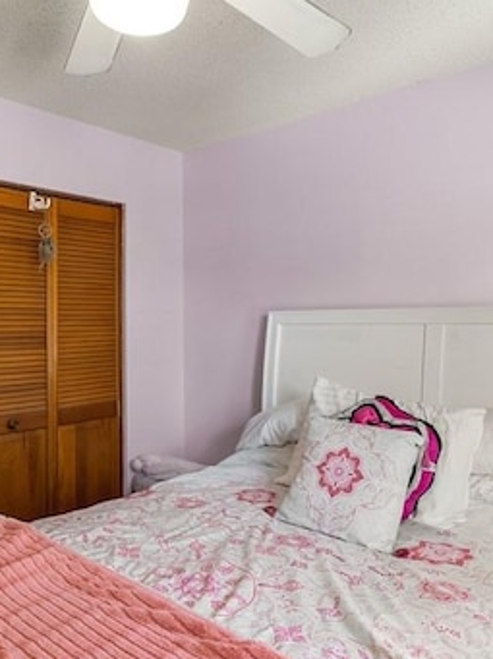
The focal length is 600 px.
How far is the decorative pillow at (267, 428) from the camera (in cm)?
263.1
